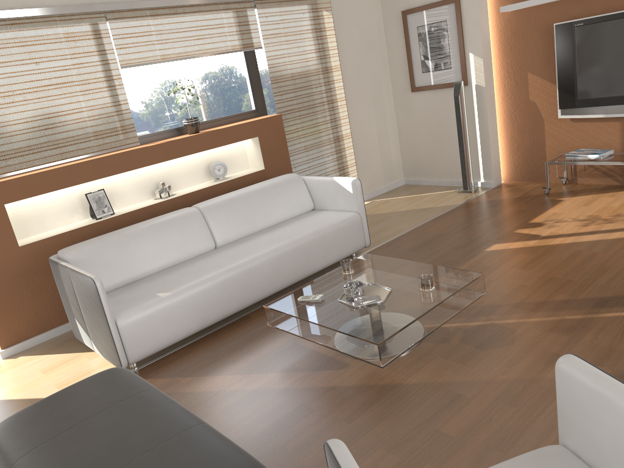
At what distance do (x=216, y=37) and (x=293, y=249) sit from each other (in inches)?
85.2

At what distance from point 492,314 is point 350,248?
4.79 feet

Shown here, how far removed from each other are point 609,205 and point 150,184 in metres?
3.98

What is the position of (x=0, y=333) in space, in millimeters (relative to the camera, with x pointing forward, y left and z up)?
(3837, 2209, -708)

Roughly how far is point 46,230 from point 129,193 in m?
0.73

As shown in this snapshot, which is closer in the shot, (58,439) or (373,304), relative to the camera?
(58,439)

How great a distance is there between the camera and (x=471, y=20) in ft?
17.8

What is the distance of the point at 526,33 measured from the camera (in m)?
5.33

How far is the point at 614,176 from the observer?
4.81 metres

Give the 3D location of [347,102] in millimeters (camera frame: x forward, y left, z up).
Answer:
(5991, -395, 1463)

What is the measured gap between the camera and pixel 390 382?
2.71 m

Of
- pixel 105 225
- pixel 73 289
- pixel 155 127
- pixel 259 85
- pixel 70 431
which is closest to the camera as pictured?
pixel 70 431

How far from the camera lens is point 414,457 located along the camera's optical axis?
2.18 meters

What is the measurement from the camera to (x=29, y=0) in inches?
151

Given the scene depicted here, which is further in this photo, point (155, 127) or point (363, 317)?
point (155, 127)

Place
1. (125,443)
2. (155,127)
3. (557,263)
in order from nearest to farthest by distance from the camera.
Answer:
(125,443) < (557,263) < (155,127)

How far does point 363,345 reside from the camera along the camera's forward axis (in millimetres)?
2746

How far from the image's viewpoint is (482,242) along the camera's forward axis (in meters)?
4.35

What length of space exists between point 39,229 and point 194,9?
88.2 inches

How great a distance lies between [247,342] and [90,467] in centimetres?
153

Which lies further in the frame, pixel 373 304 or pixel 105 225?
pixel 105 225

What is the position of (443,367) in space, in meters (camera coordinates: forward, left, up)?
(2.75, -0.67, -0.68)

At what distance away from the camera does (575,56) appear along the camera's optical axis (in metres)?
4.98
